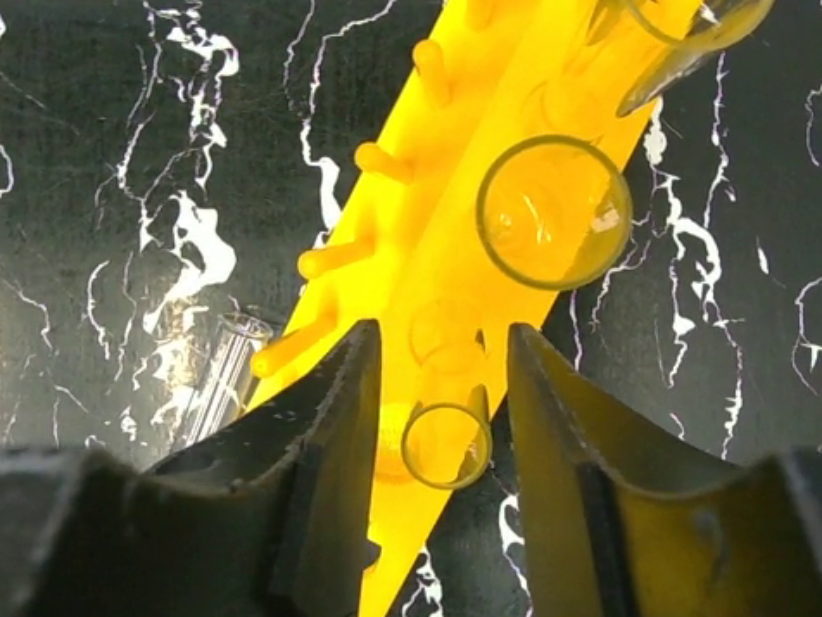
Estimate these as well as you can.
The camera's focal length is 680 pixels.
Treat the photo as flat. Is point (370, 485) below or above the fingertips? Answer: below
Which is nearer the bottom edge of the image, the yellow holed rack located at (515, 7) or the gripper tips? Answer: the gripper tips
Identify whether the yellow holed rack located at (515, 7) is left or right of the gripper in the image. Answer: right
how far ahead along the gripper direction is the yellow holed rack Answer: 0.142 m
